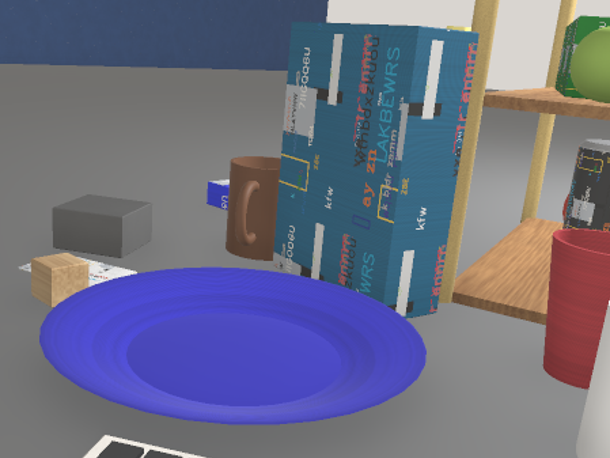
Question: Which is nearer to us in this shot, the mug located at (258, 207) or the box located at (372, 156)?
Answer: box

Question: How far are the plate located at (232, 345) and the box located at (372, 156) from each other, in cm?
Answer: 17.6

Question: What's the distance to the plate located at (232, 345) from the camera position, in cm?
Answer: 46.1

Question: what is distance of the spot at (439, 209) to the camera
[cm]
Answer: 53.7

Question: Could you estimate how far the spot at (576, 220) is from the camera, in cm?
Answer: 57.0

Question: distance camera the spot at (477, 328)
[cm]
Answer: 54.4

